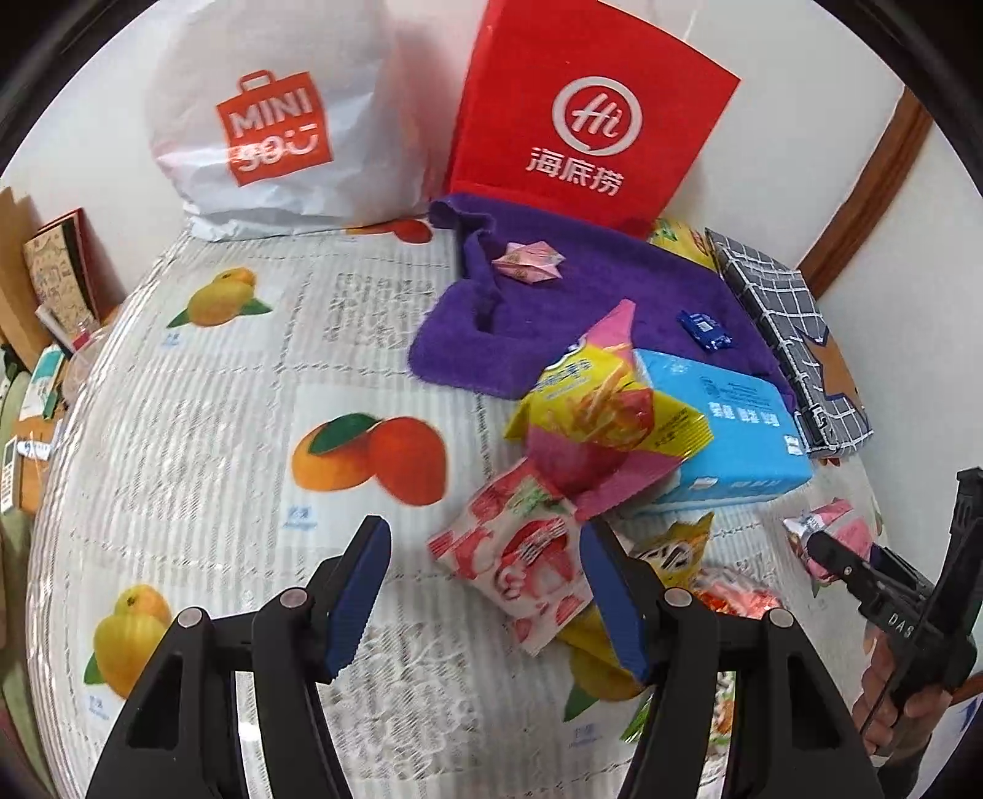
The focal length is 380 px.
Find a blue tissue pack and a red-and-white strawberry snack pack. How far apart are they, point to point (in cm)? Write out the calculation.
Blue tissue pack: at (725, 430), depth ~ 18.4 cm
Red-and-white strawberry snack pack: at (516, 560), depth ~ 15.9 cm
Difference across the image ~ 13.6 cm
Depth difference = 18.4 - 15.9 = 2.5 cm
Distance = sqrt(difference across the image**2 + depth difference**2) = sqrt(13.6**2 + 2.5**2) = 13.8 cm
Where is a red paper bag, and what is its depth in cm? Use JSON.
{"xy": [584, 117], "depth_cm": 24.4}
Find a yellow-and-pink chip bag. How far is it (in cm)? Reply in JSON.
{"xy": [603, 418], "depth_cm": 15.8}
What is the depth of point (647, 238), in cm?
37.2
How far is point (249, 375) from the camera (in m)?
0.195
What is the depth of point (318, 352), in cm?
21.6
